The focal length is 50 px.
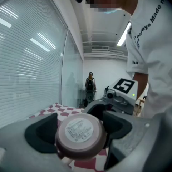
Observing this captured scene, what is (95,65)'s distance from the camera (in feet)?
10.805

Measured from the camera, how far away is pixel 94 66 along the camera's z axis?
3.289 metres

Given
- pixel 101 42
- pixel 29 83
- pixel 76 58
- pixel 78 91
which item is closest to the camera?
pixel 29 83

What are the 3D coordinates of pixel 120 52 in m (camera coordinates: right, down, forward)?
(2.151, -2.018, 2.793)

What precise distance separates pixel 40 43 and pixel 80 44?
2219mm

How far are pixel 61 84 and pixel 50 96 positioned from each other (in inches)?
13.49

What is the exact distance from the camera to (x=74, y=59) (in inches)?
60.46

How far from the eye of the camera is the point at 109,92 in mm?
160

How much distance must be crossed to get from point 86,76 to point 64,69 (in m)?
2.299

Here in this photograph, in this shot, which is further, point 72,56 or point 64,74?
point 72,56

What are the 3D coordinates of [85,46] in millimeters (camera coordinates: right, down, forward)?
(-10, -2338, 2815)

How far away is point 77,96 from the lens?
6.848 feet

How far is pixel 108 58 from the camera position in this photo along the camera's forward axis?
3.293 m

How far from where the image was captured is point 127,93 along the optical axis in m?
0.127

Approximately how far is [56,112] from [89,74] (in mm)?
2138

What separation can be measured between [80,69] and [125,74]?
2.990 m

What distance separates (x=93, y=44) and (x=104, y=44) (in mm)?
658

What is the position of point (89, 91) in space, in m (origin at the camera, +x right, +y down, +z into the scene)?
(0.160, 0.236, 2.379)

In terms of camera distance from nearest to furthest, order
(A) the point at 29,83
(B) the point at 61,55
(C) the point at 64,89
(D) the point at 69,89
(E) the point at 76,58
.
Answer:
(A) the point at 29,83
(B) the point at 61,55
(C) the point at 64,89
(D) the point at 69,89
(E) the point at 76,58

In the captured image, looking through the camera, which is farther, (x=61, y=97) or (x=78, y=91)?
(x=78, y=91)

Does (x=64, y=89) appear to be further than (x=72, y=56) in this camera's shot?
No

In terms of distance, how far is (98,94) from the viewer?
10.564ft

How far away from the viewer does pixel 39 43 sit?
0.375m
